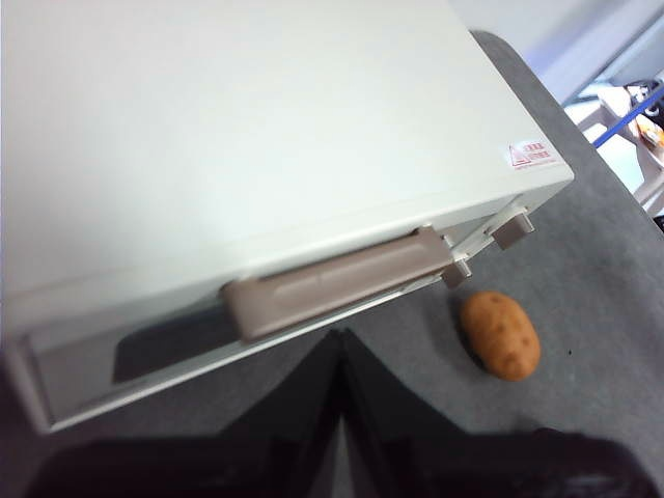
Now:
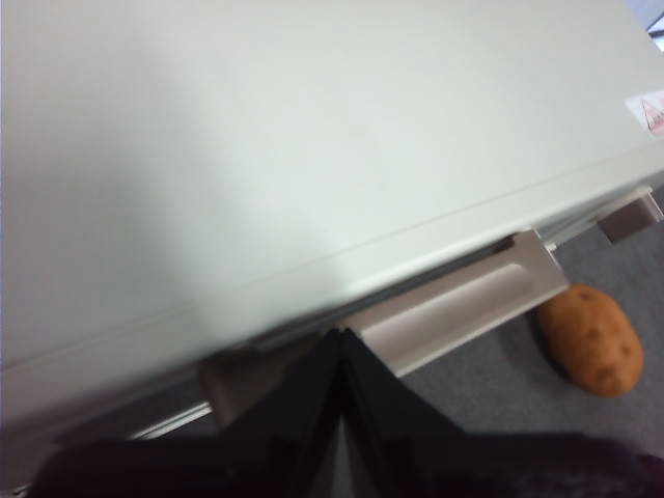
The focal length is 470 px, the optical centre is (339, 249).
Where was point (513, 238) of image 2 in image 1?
[417, 230]
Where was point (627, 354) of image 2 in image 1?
[526, 344]
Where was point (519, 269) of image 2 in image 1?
[420, 247]
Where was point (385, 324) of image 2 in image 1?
[332, 272]
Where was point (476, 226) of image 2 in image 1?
[390, 216]
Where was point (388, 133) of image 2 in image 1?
[336, 157]
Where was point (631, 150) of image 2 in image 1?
[498, 177]
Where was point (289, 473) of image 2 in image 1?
on the gripper
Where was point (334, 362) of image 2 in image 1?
on the gripper
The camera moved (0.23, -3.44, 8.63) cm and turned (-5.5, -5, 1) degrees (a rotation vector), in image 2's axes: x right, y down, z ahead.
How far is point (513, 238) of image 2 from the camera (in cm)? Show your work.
Match in image 1: (417, 230)
Lens distortion: small
With the camera's turn undone = (417, 230) rotated by (5.5, 5, -1) degrees = (460, 182)
Disparity in y = 182 - 238 = -56 px
Pixels from centre = 182 - 249 = -67 px
Depth = (focal length * move down - pixels from centre * move ahead) / disparity = (470 * (-3.44) - (-67) * 8.63) / (-56) = (-1616.8 - (-578.21)) / (-56) = -1038.59 / (-56) = 18.5 cm
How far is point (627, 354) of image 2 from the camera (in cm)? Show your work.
Match in image 1: (526, 344)
Lens distortion: small
With the camera's turn undone = (526, 344) rotated by (5.5, 5, -1) degrees = (573, 297)
Disparity in y = 297 - 354 = -57 px
Pixels from centre = 297 - 249 = 48 px
Depth = (focal length * move down - pixels from centre * move ahead) / disparity = (470 * (-3.44) - 48 * 8.63) / (-57) = (-1616.8 - 414.24) / (-57) = -2031.04 / (-57) = 35.6 cm
